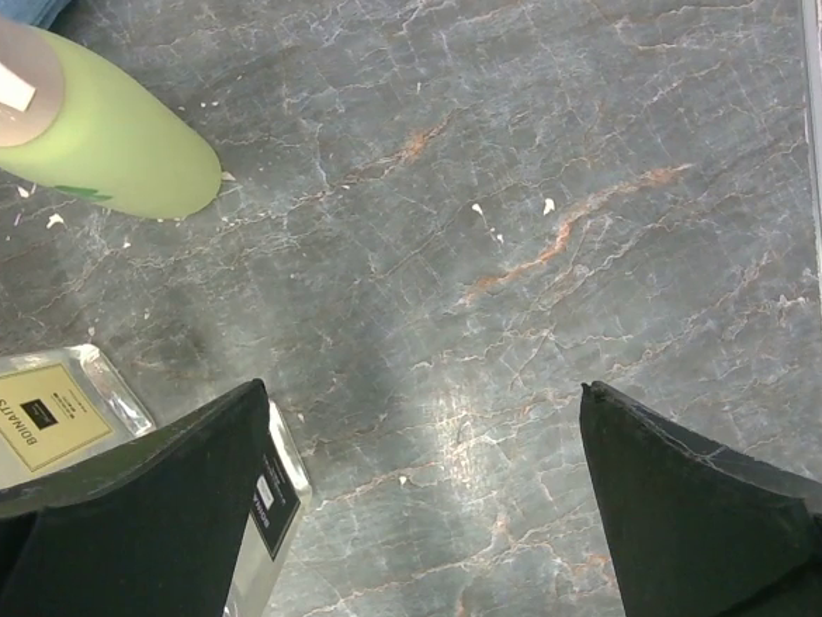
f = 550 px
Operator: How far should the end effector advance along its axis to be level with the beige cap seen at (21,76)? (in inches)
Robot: 4.0 in
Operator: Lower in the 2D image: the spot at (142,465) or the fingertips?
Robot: The spot at (142,465)
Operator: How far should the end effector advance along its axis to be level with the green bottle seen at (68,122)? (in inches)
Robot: 4.5 in
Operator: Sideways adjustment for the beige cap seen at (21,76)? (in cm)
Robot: Left by 13.3 cm
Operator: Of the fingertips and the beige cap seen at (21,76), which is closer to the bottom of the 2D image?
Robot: The fingertips
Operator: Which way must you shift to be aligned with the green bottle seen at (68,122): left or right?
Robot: Left
